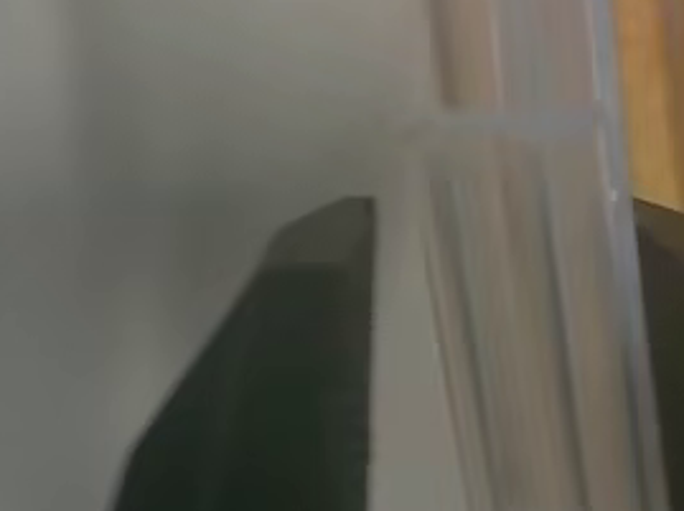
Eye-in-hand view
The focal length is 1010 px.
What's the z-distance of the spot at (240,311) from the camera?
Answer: Approximately 0.079 metres.
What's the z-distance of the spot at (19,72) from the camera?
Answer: Approximately 0.123 metres.
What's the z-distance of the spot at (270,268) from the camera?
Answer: Approximately 0.082 metres.
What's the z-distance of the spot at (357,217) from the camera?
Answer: Approximately 0.088 metres.
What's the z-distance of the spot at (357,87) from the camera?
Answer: Approximately 0.126 metres.
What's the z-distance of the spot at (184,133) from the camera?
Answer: Approximately 0.126 metres.
